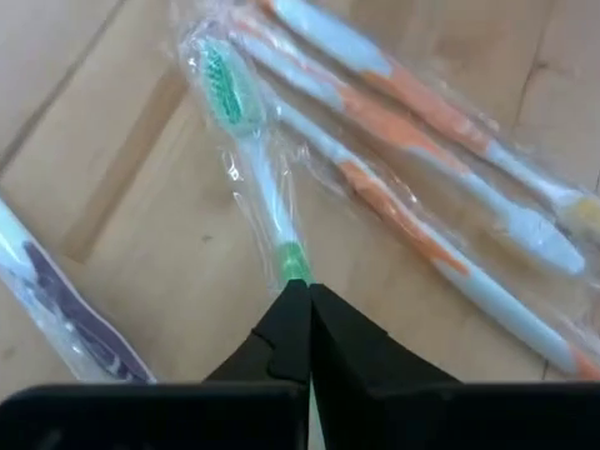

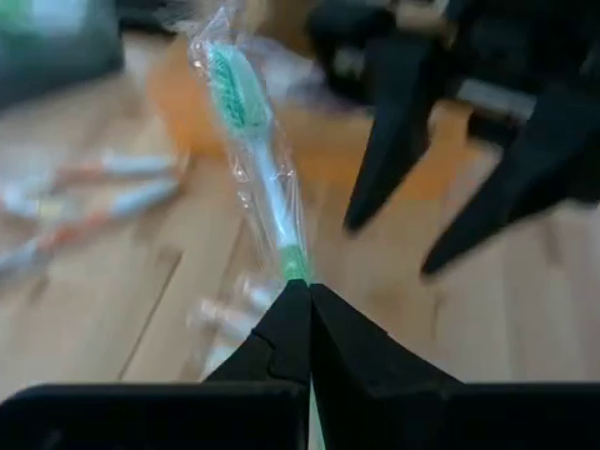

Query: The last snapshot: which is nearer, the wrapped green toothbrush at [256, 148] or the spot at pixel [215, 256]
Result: The wrapped green toothbrush at [256, 148].
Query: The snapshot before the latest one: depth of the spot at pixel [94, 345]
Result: 123 mm.
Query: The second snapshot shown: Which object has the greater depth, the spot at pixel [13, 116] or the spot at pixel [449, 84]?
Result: The spot at pixel [13, 116].
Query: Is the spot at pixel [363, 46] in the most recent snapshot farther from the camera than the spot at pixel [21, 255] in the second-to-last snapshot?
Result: Yep.
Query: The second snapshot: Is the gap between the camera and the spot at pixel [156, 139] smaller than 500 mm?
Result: Yep.
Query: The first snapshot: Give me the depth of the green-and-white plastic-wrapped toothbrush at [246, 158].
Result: 156 mm.
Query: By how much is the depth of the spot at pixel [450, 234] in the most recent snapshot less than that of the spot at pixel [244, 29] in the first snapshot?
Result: 24 mm.
